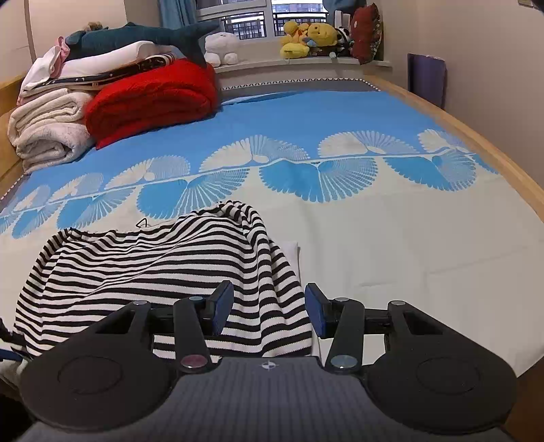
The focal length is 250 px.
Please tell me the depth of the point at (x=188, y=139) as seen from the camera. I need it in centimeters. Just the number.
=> 76.8
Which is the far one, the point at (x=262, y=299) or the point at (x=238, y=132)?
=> point at (x=238, y=132)
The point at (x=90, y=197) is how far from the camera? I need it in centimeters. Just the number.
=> 58.0
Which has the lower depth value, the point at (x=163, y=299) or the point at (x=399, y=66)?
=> point at (x=163, y=299)
